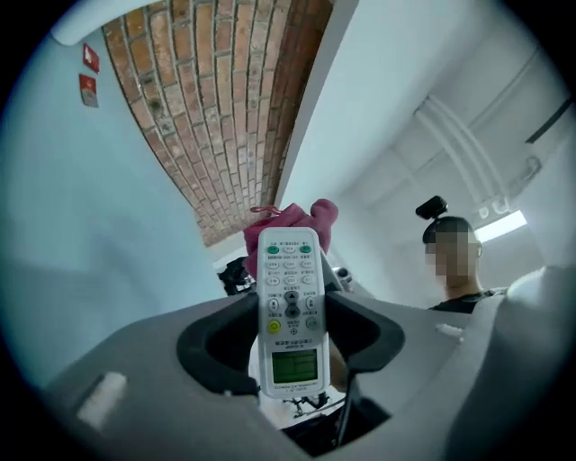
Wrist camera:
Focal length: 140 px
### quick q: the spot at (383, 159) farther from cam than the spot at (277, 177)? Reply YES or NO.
YES

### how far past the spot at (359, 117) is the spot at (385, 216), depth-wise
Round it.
149 centimeters

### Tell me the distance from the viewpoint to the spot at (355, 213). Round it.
232 centimeters

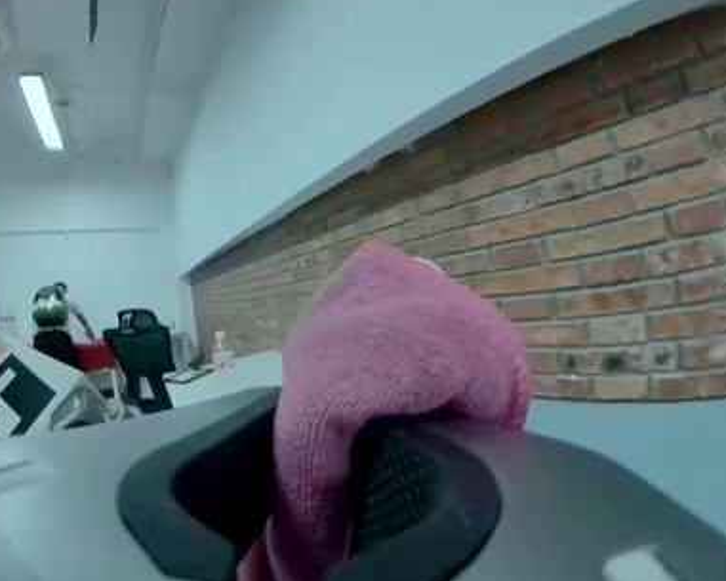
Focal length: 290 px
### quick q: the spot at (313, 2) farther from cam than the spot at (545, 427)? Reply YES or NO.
YES

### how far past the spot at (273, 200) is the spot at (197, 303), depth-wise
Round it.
207 centimeters

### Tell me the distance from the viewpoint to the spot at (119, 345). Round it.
150 centimeters

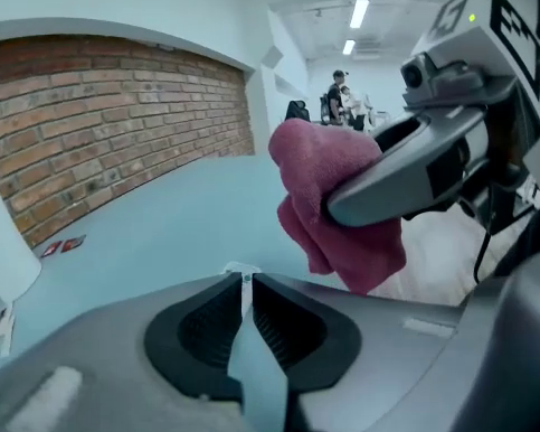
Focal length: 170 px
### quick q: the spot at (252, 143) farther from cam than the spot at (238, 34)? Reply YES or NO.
YES

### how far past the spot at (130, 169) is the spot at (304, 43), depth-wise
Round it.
265 centimeters

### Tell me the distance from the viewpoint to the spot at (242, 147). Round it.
142 centimeters

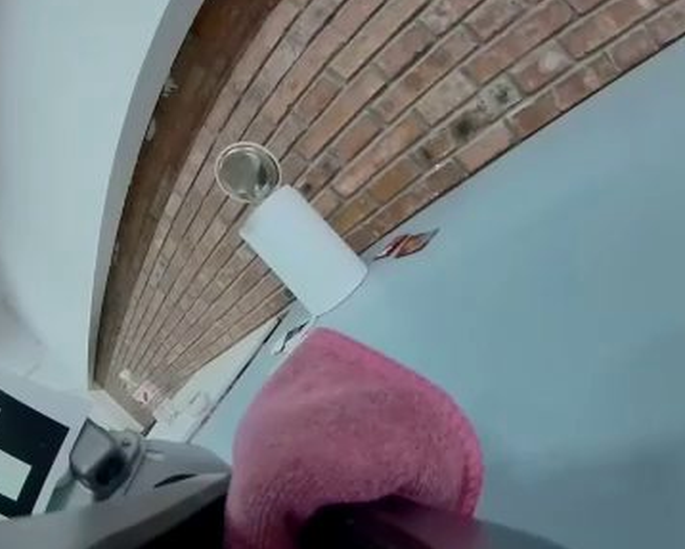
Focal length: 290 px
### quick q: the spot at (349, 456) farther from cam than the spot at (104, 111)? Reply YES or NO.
NO

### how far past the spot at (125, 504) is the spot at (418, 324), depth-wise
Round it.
24 centimeters

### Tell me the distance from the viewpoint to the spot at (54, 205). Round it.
82 centimeters

